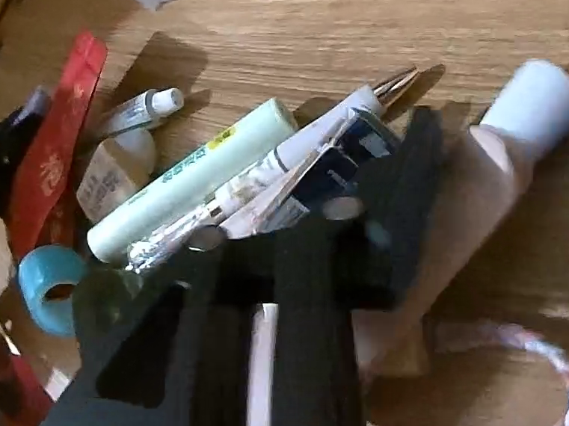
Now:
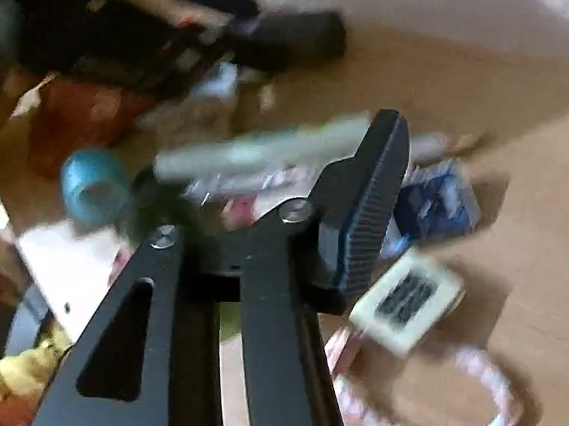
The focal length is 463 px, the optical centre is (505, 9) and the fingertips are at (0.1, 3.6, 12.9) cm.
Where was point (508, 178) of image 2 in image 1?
[475, 104]
